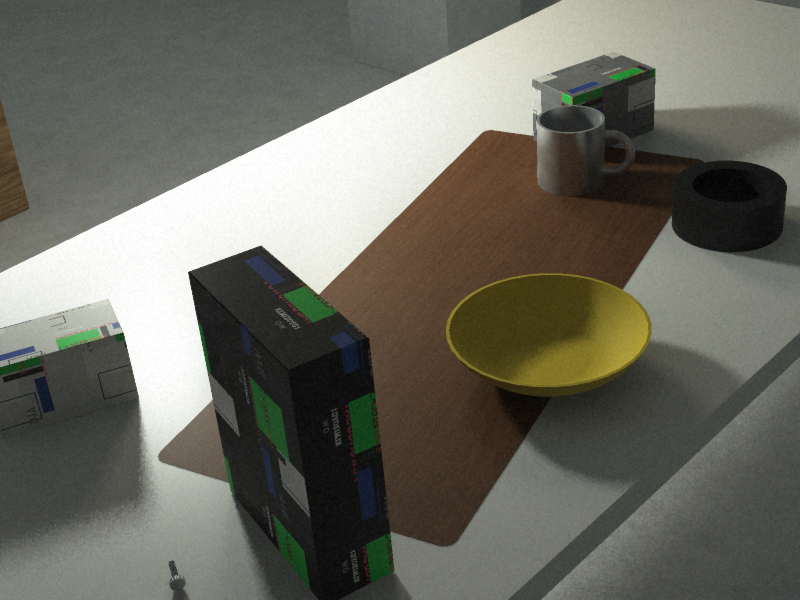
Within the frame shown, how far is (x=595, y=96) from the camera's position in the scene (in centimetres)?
146.2

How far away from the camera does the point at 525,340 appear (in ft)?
3.84

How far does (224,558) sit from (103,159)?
248.6 centimetres

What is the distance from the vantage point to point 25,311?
1293 millimetres

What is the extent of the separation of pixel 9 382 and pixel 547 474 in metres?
0.47

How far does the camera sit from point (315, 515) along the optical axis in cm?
86.4

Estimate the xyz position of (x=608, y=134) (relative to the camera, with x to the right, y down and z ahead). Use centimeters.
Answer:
(23.2, -18.4, 138.8)

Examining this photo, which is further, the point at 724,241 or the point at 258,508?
the point at 724,241

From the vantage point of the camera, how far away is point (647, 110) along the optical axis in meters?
1.52

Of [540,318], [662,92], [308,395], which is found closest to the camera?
[308,395]

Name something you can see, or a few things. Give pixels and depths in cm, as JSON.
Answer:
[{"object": "bolt", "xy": [176, 579], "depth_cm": 92.9}, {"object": "mug", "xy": [576, 152], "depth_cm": 138.4}]

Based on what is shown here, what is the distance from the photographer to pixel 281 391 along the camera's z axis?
82.1 centimetres

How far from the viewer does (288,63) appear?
12.378ft

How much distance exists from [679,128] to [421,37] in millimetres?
2047

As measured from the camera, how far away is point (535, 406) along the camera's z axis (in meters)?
1.09

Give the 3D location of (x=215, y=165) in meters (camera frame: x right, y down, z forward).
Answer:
(-0.474, -0.346, 3.209)

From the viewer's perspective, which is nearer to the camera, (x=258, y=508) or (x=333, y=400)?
(x=333, y=400)

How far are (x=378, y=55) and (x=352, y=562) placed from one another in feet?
9.51
